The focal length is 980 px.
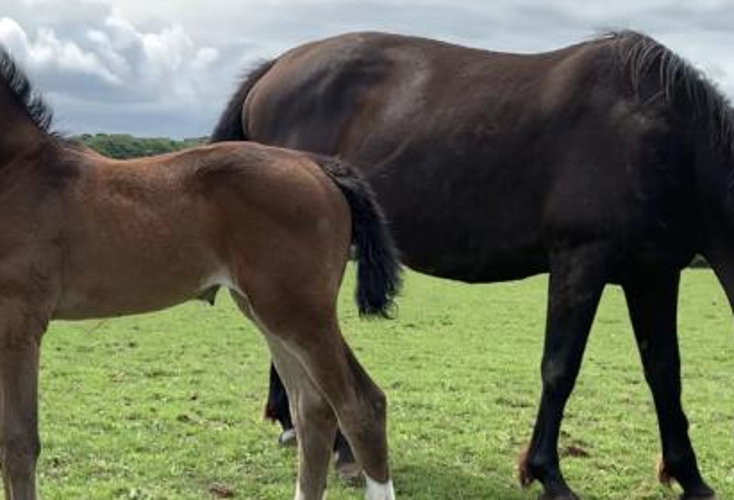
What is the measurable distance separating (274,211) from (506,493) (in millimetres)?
3323

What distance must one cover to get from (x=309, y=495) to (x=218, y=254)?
1235mm

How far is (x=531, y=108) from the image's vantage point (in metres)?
6.77

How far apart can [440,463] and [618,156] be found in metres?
2.76

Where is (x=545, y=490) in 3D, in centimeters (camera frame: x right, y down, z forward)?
(114, 154, 634)

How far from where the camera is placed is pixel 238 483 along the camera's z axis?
6.63m

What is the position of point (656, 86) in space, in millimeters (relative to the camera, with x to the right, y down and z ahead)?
(1816, -1025, 6463)

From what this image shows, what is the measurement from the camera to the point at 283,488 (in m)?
6.52

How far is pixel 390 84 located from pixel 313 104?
0.63 metres

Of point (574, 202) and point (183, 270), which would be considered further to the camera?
point (574, 202)

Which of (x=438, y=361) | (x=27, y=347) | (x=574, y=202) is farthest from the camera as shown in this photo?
(x=438, y=361)

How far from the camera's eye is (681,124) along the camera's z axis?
633cm

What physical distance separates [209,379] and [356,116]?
447 centimetres

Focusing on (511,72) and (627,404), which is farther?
(627,404)

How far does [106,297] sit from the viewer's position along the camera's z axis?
4352mm

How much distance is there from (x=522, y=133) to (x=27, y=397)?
3863 mm

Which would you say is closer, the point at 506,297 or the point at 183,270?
the point at 183,270

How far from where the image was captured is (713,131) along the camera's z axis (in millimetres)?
6233

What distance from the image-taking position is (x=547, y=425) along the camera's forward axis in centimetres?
641

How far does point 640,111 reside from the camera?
641 cm

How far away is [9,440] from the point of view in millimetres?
4119

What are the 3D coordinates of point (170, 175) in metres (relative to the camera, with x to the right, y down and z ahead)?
(-0.90, -0.34, 4.44)

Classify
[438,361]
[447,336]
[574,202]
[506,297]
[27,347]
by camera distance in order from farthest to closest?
1. [506,297]
2. [447,336]
3. [438,361]
4. [574,202]
5. [27,347]
